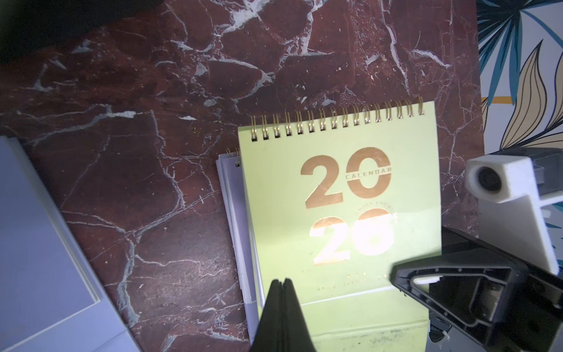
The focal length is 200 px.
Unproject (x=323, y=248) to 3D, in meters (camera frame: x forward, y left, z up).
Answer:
(0.155, -0.034, -0.054)

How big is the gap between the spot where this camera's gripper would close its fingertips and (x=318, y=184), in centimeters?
7.3

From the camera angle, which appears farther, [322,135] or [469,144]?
[469,144]

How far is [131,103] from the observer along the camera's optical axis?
0.596 ft

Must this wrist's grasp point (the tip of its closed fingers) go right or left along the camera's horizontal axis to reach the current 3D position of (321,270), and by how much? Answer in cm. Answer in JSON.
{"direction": "right", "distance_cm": 3.2}

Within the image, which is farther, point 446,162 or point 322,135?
point 446,162

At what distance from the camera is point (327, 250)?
15.5 cm

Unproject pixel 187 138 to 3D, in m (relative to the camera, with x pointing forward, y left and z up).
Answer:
(0.202, 0.095, 0.035)

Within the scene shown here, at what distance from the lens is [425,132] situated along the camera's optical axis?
14.8cm

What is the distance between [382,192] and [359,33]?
262 mm

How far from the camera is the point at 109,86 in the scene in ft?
0.573

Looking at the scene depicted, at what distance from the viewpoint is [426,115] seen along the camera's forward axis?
147 millimetres

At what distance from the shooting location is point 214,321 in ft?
0.709

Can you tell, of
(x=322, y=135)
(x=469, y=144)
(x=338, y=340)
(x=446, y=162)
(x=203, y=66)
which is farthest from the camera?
(x=469, y=144)

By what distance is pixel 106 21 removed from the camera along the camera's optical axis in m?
0.169

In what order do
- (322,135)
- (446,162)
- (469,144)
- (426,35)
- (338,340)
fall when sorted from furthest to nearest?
1. (469,144)
2. (446,162)
3. (426,35)
4. (338,340)
5. (322,135)

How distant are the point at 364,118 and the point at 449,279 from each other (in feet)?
0.486

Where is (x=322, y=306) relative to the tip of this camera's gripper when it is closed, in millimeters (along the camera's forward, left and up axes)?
(68, -34, -51)

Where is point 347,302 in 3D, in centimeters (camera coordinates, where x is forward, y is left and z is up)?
(16.4, -5.5, -9.9)

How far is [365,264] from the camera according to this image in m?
0.159

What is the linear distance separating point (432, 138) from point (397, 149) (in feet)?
0.096

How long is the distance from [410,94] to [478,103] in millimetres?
254

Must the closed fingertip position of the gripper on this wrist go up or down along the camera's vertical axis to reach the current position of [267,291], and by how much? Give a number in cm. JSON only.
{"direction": "down", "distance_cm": 3.5}

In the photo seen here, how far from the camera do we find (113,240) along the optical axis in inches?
7.01

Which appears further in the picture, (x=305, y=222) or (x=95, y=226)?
(x=95, y=226)

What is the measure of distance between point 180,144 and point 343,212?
0.546 ft

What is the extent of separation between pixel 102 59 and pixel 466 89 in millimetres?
631
